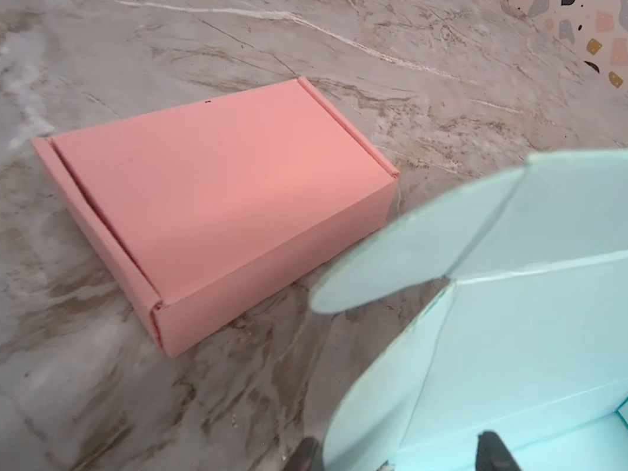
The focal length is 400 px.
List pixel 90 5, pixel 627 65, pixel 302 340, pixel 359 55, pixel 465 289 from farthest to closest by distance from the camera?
pixel 627 65
pixel 359 55
pixel 90 5
pixel 302 340
pixel 465 289

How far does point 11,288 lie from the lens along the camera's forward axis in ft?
0.71

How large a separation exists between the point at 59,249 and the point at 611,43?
73.2cm

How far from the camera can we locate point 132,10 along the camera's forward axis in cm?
35.9

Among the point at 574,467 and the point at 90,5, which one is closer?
the point at 574,467

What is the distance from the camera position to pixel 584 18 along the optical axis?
566 millimetres

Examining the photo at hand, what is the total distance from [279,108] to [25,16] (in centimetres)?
20.2

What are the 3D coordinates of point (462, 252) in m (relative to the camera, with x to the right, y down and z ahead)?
(0.033, 0.004, 0.083)

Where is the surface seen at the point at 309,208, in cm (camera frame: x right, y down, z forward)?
(-0.1, -1.3, 21.8)

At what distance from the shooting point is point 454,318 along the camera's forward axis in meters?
0.10

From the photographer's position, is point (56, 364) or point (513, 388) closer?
point (513, 388)

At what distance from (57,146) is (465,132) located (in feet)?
0.99

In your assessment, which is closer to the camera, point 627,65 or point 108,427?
point 108,427

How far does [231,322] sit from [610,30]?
2.266 ft

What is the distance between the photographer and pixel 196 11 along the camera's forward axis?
1.241 ft

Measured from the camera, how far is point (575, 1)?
1.863 ft

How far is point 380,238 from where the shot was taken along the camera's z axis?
78mm

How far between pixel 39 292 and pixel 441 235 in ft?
0.68

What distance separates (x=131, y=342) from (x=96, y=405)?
27 mm

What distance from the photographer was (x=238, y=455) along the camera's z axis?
0.611 ft

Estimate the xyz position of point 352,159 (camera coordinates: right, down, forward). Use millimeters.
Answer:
(26, -43, 246)

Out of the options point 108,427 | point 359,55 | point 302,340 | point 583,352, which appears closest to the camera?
point 583,352

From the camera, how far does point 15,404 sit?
0.19m
